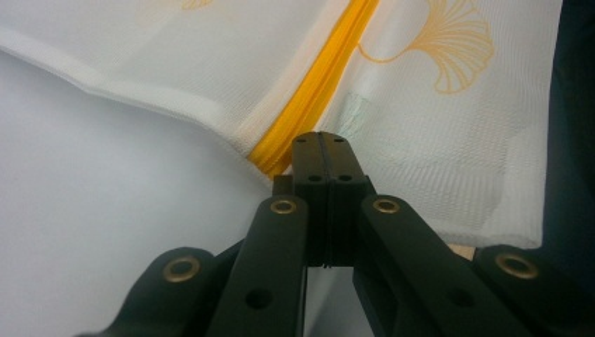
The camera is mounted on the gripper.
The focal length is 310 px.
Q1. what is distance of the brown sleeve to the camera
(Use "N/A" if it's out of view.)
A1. N/A

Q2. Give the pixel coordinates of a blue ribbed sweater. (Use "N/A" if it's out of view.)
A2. N/A

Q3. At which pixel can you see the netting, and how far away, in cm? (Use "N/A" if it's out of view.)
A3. [435, 141], 10.6 centimetres

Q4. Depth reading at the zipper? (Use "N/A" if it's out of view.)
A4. 11.6 centimetres

